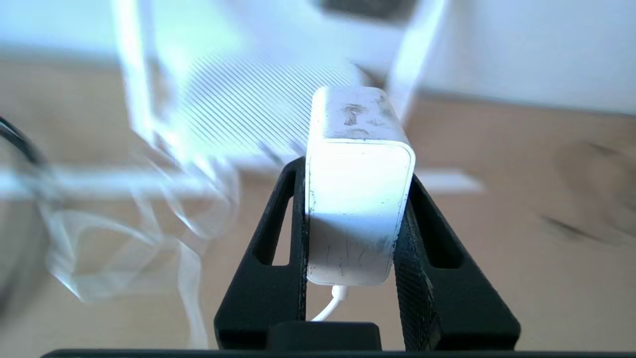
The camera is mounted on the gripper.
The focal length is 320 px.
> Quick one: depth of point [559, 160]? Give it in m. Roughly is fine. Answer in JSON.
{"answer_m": 0.49}
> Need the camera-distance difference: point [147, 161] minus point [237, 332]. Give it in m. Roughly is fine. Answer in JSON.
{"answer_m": 0.24}
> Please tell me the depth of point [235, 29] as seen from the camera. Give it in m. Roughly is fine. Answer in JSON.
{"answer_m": 0.32}
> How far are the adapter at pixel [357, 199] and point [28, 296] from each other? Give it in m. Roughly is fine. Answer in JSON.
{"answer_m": 0.29}
